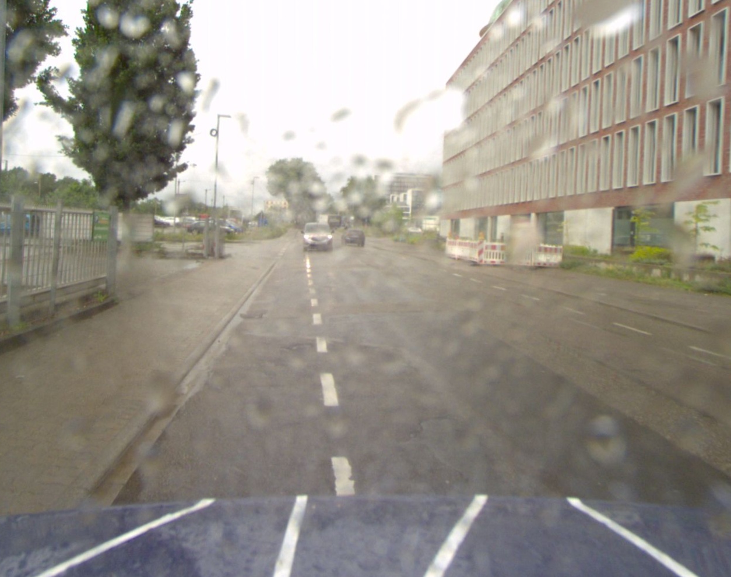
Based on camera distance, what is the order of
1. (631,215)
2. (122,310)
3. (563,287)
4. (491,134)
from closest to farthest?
(122,310)
(563,287)
(631,215)
(491,134)

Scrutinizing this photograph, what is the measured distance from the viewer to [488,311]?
1171 cm

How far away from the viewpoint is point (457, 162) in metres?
64.3

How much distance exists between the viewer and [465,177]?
199 ft

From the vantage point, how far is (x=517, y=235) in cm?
4512

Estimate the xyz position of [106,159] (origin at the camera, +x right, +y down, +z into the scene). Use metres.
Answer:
(-10.09, -4.96, 19.11)

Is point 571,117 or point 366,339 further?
point 571,117

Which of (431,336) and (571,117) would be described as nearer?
(431,336)

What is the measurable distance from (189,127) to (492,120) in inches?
1443

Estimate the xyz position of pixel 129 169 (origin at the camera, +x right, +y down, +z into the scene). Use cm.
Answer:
(-928, -463, 1937)

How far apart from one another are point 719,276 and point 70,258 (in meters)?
18.7

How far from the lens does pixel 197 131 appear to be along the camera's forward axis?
21.1 m

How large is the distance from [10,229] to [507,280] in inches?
681

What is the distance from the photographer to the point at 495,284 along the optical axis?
19034mm

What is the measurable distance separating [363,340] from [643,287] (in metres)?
15.4

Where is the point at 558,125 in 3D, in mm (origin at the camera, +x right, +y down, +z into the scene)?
(12659, -11025, 36349)

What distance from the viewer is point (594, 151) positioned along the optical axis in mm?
31246

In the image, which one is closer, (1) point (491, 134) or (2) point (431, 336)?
(2) point (431, 336)

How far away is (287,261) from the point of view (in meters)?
24.6

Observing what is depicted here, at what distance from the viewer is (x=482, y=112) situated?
178 ft

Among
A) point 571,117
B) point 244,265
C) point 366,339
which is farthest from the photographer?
point 571,117

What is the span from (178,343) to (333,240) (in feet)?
87.8

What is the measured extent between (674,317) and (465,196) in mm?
48958
